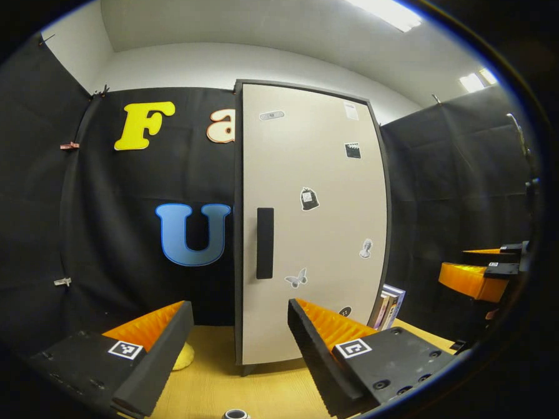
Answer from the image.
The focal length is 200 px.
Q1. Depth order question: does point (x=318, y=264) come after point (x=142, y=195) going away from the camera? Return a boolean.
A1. False

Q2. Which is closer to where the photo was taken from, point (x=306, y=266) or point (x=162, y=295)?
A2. Point (x=306, y=266).

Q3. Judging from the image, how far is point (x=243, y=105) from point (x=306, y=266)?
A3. Best guess: 0.433 m.

